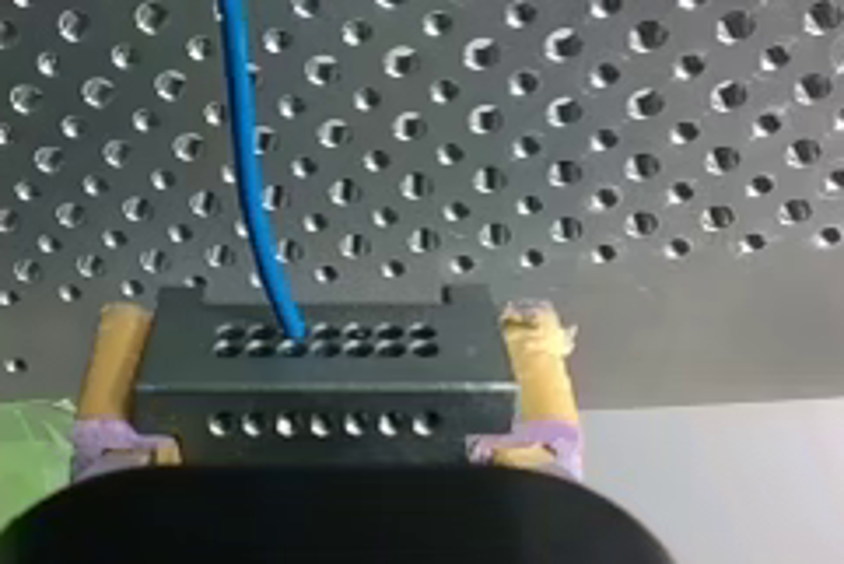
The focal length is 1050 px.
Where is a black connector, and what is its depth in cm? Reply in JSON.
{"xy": [323, 390], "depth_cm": 10.8}
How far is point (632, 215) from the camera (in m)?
0.30
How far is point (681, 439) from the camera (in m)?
0.35
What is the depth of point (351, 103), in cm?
27.6
